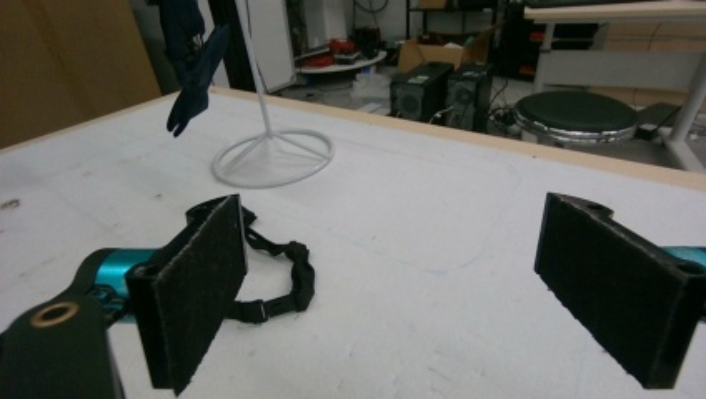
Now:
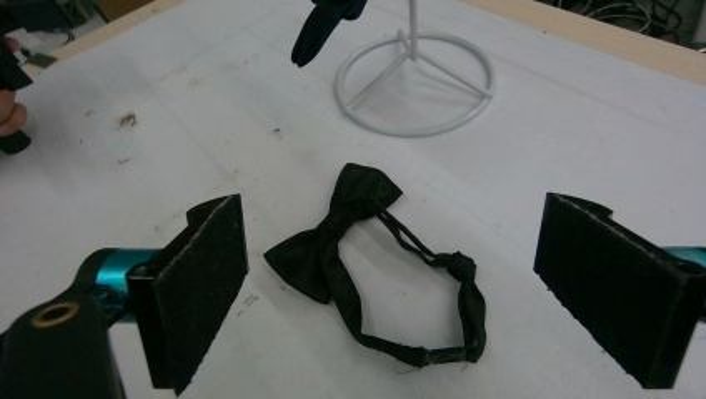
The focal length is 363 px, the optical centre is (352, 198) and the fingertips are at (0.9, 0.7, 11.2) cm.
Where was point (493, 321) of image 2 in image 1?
[322, 284]
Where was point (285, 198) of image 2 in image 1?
[158, 236]
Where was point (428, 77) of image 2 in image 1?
[286, 153]
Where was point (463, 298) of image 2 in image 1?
[294, 268]
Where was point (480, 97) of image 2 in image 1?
[323, 159]
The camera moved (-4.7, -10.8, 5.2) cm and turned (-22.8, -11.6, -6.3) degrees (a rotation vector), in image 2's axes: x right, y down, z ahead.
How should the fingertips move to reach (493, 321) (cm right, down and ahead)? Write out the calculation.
In image 1: (322, 284)
Lens distortion: small
Corrected for the turn = (322, 284) rotated by (22.8, 11.6, 6.3) degrees = (395, 138)
Shift in y = 138 - 321 = -183 px
Pixels from centre = 138 - 198 = -60 px
Depth = (focal length * move down - pixels from centre * move ahead) / shift = (363 * (-10.8) - (-60) * 5.2) / (-183) = (-3920.4 - (-312)) / (-183) = -3608.4 / (-183) = 19.7 cm
Right of the camera = (x - centre x) * depth / focal length = (493 - 352) * 19.7 / 363 = 7.7 cm
Down from the camera = (y - centre y) * depth / focal length = (321 - 198) * 19.7 / 363 = 6.7 cm
Offset = (right, down, depth) - fingertips = (7.7, 6.7, 19.7) - (0.9, 0.7, 11.2) = (6.8, 6.0, 8.5) cm
Is that point where the fingertips would close? no
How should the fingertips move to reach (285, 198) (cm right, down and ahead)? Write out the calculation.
In image 1: (158, 236)
Lens distortion: small
Corrected for the turn = (158, 236) rotated by (22.8, 11.6, 6.3) degrees = (243, 74)
Shift in y = 74 - 198 = -124 px
Pixels from centre = 74 - 198 = -124 px
Depth = (focal length * move down - pixels from centre * move ahead) / shift = (363 * (-10.8) - (-124) * 5.2) / (-124) = (-3920.4 - (-644.8)) / (-124) = -3275.6 / (-124) = 26.4 cm
Right of the camera = (x - centre x) * depth / focal length = (285 - 352) * 26.4 / 363 = -4.9 cm
Down from the camera = (y - centre y) * depth / focal length = (198 - 198) * 26.4 / 363 = 0.0 cm
Offset = (right, down, depth) - fingertips = (-4.9, 0.0, 26.4) - (0.9, 0.7, 11.2) = (-5.8, -0.7, 15.2) cm
Is that point where the fingertips would close? no
